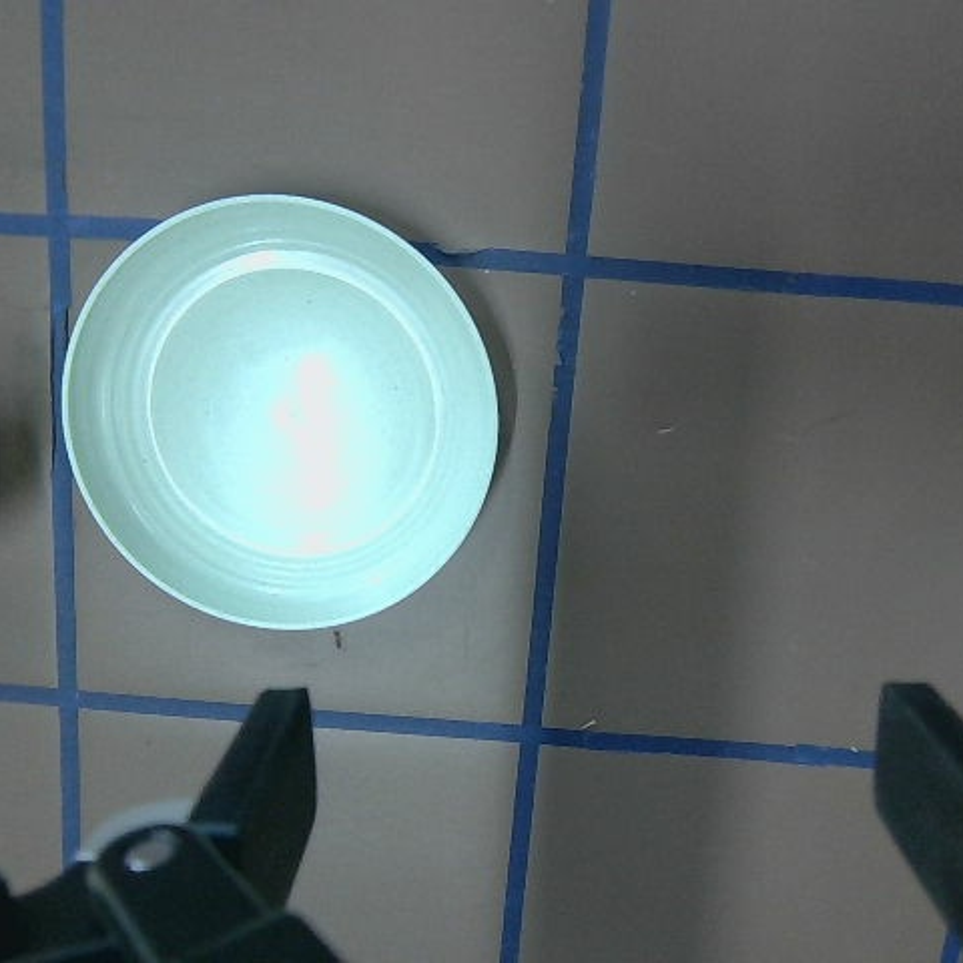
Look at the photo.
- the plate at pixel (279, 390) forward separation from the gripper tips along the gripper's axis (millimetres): 290
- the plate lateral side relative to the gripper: left
